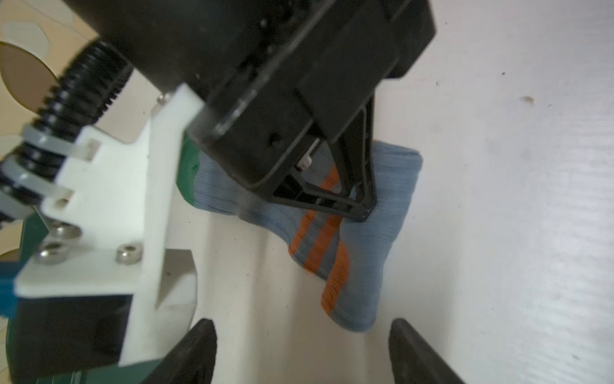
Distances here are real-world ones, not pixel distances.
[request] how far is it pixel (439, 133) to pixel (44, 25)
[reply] ~0.671m
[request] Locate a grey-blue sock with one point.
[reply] (364, 265)
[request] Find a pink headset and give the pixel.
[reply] Can't see any pink headset
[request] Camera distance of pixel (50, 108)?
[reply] ~0.065m
